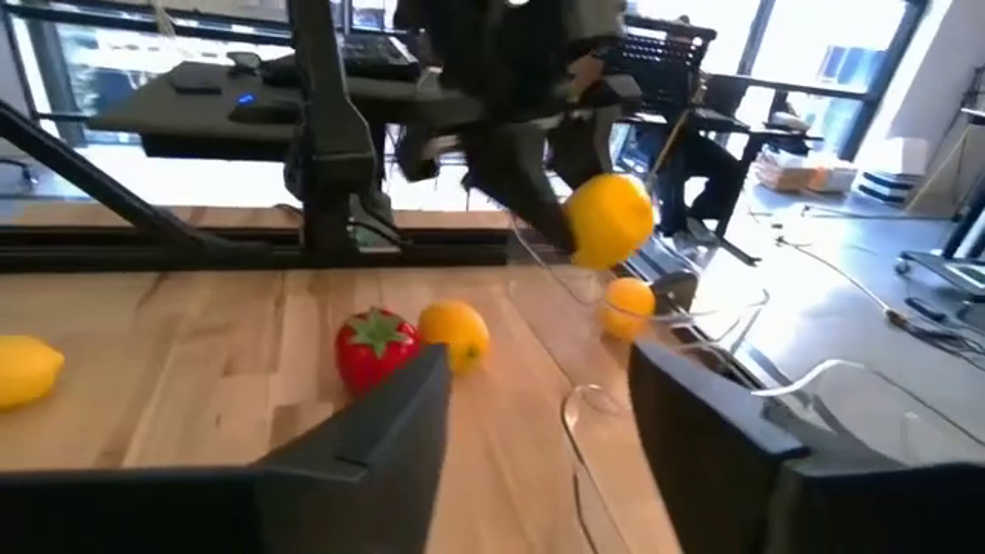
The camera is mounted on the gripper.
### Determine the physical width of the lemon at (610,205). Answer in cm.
4.5 centimeters

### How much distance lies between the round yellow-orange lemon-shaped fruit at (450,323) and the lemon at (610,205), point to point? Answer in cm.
20.9 centimeters

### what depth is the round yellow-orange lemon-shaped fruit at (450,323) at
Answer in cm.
43.3 centimeters

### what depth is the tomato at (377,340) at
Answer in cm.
38.4 centimeters

